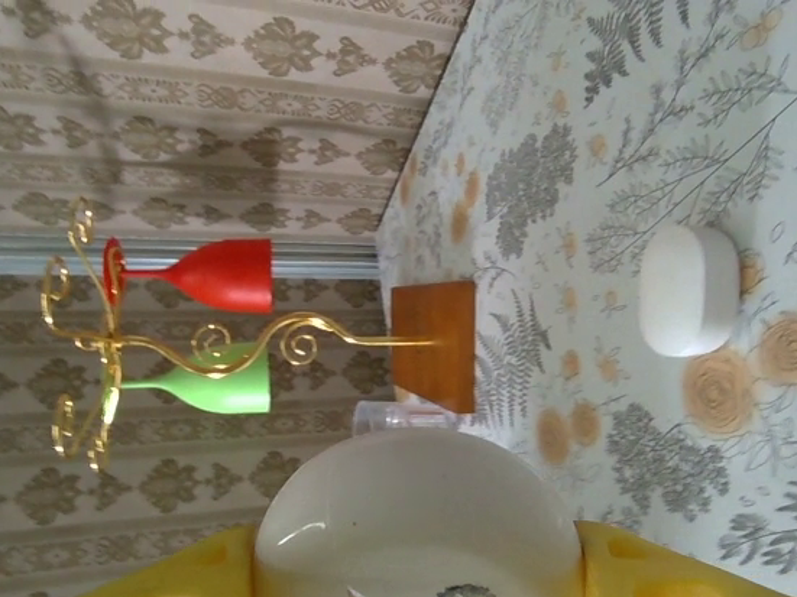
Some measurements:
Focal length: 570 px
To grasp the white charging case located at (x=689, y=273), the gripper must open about 42mm.
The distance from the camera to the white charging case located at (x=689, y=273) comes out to 242mm.
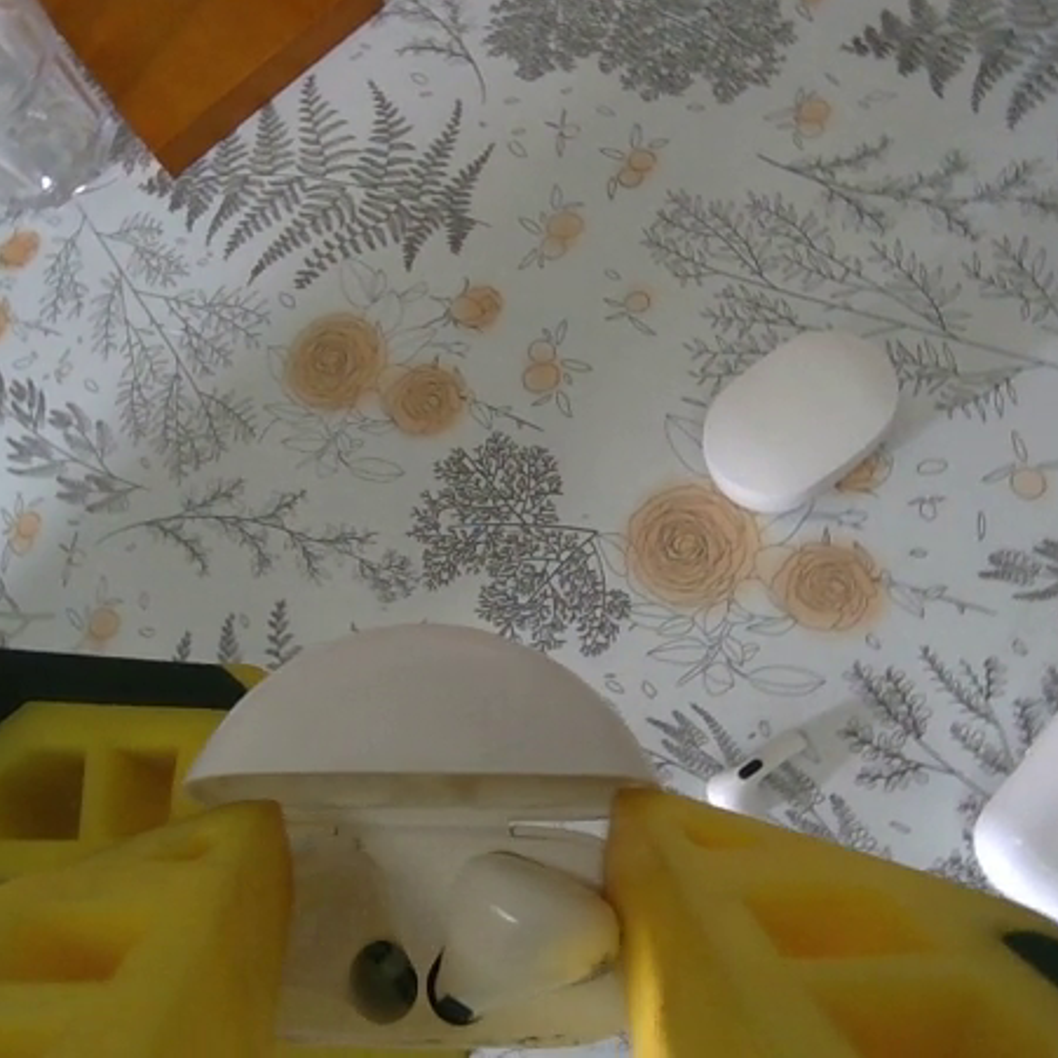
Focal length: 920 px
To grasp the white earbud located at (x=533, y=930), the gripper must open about 16mm.
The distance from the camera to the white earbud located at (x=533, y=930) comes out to 83mm.
